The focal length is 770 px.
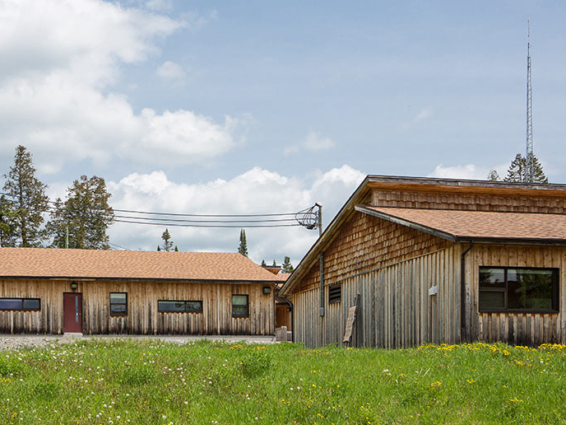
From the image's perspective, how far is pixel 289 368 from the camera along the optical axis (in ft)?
55.0

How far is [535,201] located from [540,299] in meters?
7.78

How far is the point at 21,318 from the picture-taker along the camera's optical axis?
4000 cm

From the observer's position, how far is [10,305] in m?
40.1

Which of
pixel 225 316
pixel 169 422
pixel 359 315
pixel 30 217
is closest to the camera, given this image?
pixel 169 422

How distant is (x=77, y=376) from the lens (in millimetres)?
16123

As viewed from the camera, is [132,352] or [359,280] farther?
[359,280]

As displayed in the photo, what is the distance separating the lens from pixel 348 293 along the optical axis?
28310 mm

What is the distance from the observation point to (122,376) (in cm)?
1576

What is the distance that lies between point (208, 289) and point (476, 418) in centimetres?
3081

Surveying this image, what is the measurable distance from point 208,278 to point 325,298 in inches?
507

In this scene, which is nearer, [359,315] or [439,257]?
[439,257]

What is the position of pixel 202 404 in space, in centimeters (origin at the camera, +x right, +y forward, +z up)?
(-143, 1378, -343)

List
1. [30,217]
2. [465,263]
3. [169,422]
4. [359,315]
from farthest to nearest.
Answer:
[30,217] > [359,315] > [465,263] > [169,422]

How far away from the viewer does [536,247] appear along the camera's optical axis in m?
21.3

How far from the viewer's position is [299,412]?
1329cm

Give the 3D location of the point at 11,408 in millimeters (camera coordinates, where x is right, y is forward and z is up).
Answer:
(-4835, 13599, -3503)

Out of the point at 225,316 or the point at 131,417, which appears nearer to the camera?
the point at 131,417

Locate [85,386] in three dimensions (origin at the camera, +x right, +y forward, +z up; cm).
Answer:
(-392, 1515, -344)

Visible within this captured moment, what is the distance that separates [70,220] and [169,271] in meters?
33.3

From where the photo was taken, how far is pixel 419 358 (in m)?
17.0

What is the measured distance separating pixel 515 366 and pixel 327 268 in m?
15.4

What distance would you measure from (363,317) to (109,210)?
5106cm
